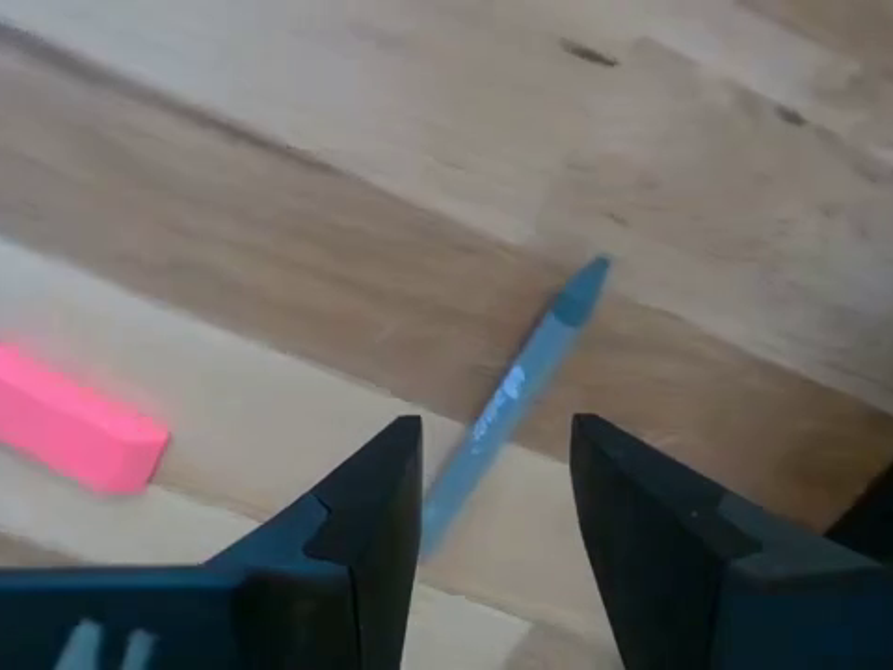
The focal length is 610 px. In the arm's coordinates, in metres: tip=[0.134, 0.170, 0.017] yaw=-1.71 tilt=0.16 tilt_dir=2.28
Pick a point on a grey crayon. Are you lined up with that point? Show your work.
Grey crayon: pixel (514, 395)
Going straight down, the gripper lands at: (509, 363)
Offset right in the image ≈ 0.002 m
Offset up in the image ≈ -0.008 m
Image right, in the arm's axes = (cos(yaw), sin(yaw)) = (cos(-1.71), sin(-1.71)) = (-0.139, -0.990)
Image up, in the arm's axes = (-sin(yaw), cos(yaw)) = (0.990, -0.139)
Move = offset right × image right + offset up × image up = 0.002 × (-0.139, -0.990) + (-0.008) × (0.990, -0.139) = (-0.008, -0.001) m
Target = tip + move = (0.134, 0.170) + (-0.008, -0.001) = (0.126, 0.169) m
Length of the move = √((-0.008)² + (-0.001)²) = 0.008 m
Lined up (within 0.02 m)? 0.008 < 0.02, so yes
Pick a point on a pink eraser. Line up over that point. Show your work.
Pink eraser: pixel (51, 414)
Going straight down, the gripper lands at: (509, 363)
Offset right in the image ≈ -0.106 m
Offset up in the image ≈ -0.015 m
Image right, in the arm's axes = (cos(yaw), sin(yaw)) = (cos(-1.71), sin(-1.71)) = (-0.139, -0.990)
Image up, in the arm's axes = (-sin(yaw), cos(yaw)) = (0.990, -0.139)
Move = offset right × image right + offset up × image up = -0.106 × (-0.139, -0.990) + (-0.015) × (0.990, -0.139) = (0.000, 0.107) m
Target = tip + move = (0.134, 0.170) + (0.000, 0.107) = (0.134, 0.277) m
Length of the move = √(0.000² + 0.107²) = 0.107 m
Lined up already (within 0.02 m)? 0.107 ≥ 0.02, so no
